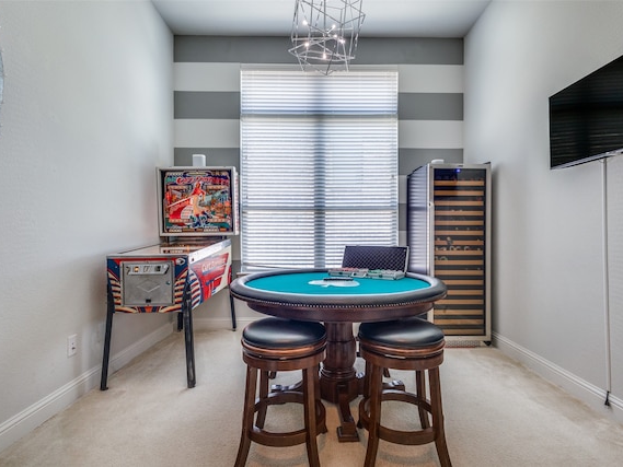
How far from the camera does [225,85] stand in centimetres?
390

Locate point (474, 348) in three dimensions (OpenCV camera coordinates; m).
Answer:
(1.56, 1.10, 3.20)

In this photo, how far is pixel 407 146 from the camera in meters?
3.91

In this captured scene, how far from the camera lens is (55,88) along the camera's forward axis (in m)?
2.19

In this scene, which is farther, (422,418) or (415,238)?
(415,238)

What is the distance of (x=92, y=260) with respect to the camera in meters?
2.51

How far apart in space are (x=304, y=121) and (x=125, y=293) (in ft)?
8.46

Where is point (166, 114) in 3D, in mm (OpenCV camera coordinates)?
(-1582, -1309, 3748)

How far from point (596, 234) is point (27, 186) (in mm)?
3454

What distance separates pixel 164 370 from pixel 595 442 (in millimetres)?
2903

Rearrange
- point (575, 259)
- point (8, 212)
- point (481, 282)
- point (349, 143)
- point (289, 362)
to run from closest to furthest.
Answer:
point (289, 362), point (8, 212), point (575, 259), point (481, 282), point (349, 143)

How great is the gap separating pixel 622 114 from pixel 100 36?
11.5 ft

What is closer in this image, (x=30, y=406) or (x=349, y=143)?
(x=30, y=406)

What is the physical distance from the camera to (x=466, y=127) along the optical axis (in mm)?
3823

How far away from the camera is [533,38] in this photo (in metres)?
2.70

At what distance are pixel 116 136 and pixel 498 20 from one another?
3624mm

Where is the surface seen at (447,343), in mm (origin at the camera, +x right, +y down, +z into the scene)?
(1315, 1069, 3246)

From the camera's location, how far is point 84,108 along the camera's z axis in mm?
2462

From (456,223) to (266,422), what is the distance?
7.88ft

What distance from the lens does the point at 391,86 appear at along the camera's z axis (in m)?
3.88

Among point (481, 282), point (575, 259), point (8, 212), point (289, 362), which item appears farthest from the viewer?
point (481, 282)

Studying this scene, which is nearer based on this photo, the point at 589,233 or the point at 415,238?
the point at 589,233

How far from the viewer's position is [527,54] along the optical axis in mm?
2793
